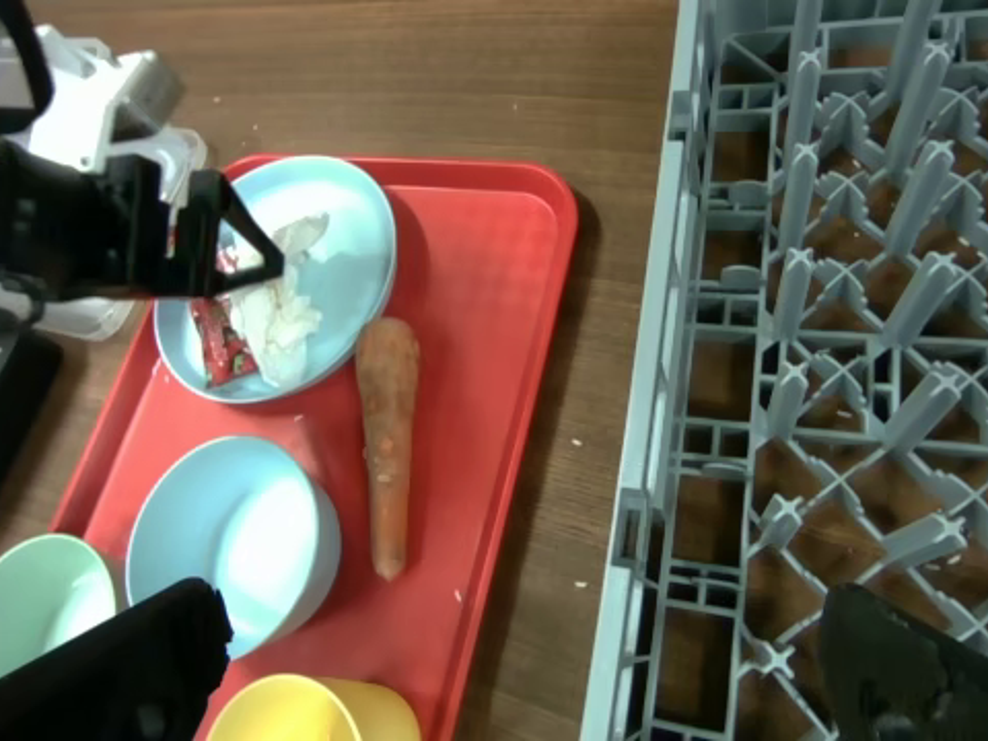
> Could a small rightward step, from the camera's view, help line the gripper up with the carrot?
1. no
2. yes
1
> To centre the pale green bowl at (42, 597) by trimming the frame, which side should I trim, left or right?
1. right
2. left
1
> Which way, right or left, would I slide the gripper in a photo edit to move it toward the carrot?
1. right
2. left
2
